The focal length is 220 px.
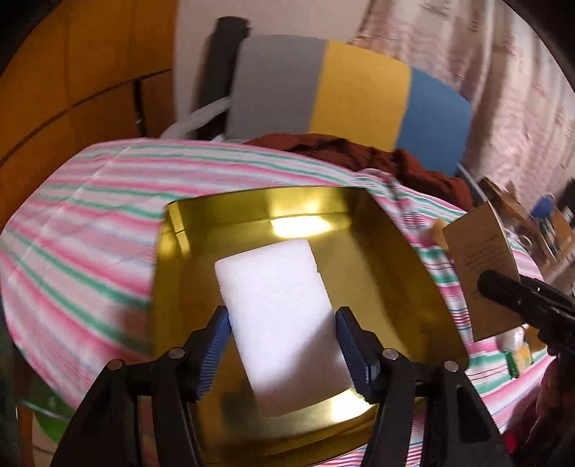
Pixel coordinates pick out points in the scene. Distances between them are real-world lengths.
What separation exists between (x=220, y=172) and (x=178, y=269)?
210 millimetres

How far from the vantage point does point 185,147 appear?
1.407 ft

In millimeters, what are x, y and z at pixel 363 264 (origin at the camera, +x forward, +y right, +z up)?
(271, 103, -17)

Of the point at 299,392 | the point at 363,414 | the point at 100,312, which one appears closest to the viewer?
the point at 299,392

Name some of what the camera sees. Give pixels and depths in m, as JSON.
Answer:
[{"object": "gold tray", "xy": [377, 251], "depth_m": 0.288}, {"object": "white foam block", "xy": [277, 315], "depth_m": 0.110}]

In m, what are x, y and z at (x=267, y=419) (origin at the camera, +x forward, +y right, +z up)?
(0.147, -0.012, -0.142)

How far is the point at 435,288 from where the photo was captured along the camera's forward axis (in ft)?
0.644

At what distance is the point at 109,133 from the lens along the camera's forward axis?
639 millimetres

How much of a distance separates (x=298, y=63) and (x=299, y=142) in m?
0.448

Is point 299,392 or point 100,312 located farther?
point 100,312

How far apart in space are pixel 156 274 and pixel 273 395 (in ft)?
0.474

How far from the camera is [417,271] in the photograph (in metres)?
0.221

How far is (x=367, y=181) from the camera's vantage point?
0.414m

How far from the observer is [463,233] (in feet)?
0.387

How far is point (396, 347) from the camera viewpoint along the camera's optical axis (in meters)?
0.201

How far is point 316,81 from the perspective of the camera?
69.5 centimetres

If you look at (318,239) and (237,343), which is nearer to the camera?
(237,343)
